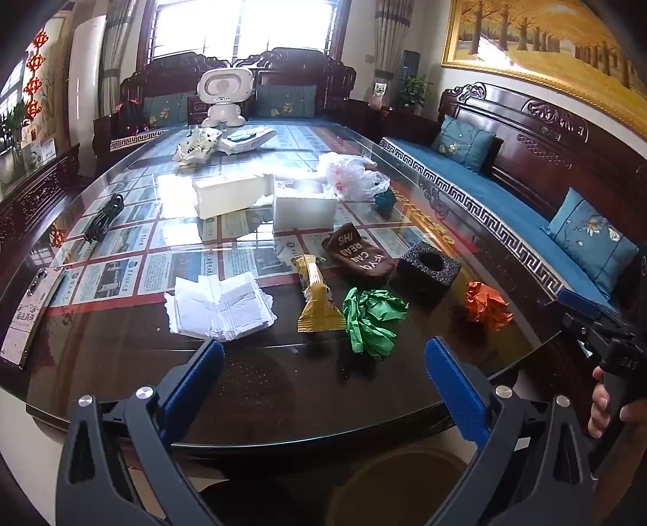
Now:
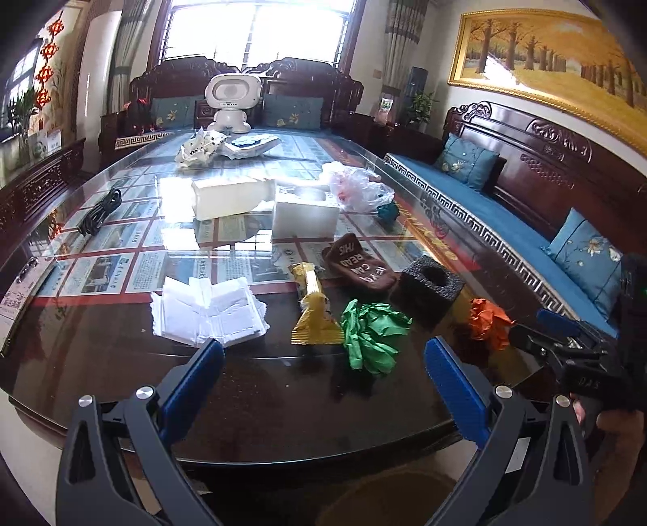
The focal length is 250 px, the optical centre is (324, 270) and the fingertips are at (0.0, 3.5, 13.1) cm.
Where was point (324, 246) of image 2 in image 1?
[324, 236]
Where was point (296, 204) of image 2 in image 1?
[295, 199]
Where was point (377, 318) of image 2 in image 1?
[376, 304]
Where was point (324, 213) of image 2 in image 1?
[322, 205]
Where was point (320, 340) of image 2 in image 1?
[324, 327]
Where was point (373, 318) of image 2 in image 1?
[373, 304]
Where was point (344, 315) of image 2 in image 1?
[345, 303]
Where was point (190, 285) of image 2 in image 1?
[200, 283]
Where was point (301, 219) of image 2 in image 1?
[301, 213]
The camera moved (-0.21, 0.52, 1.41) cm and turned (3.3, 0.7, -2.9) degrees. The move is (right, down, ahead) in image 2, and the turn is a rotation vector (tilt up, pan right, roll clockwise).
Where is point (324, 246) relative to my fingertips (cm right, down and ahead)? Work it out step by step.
Match in image 1: (324, 236)
Lens distortion: small
With the camera's turn undone = (324, 236) rotated by (-3.3, -0.7, 2.9) degrees = (322, 251)
Shift in y = 251 - 246 = 5 px, too small to triangulate
Estimated depth ≈ 32.7 cm
Right of the camera = (x - centre x) · depth / focal length = (324 - 324) · 32.7 / 250 = 0.0 cm
Down from the camera = (y - centre y) · depth / focal length = (246 - 270) · 32.7 / 250 = -3.1 cm
From the fingertips = (right, down, depth) - fingertips = (0.0, -3.1, 32.7) - (0.0, 3.5, 13.1) = (0.0, -6.6, 19.6) cm
Between the fingers? no
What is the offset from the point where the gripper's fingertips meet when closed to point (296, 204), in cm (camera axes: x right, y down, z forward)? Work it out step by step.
Match in image 1: (295, 199)
Lens distortion: small
With the camera's turn undone = (295, 199) rotated by (-3.3, -0.7, 2.9) degrees = (296, 213)
Shift in y = 213 - 204 = 9 px, too small to triangulate
Estimated depth ≈ 30.2 cm
Right of the camera ≈ -3.6 cm
Down from the camera ≈ -8.1 cm
From the fingertips = (right, down, depth) - fingertips = (-3.6, -8.1, 30.2) - (0.0, 3.5, 13.1) = (-3.6, -11.6, 17.1) cm
Between the fingers? no
